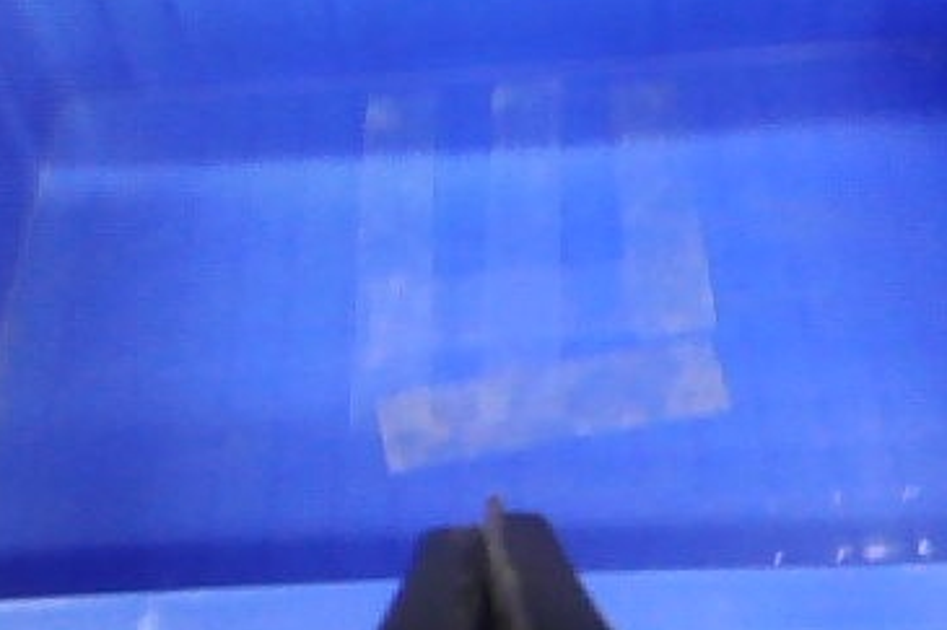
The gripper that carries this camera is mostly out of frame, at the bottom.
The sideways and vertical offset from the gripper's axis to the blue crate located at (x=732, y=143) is 11 centimeters to the right and 6 centimeters down.
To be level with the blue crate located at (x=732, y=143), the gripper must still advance 40 centimeters.
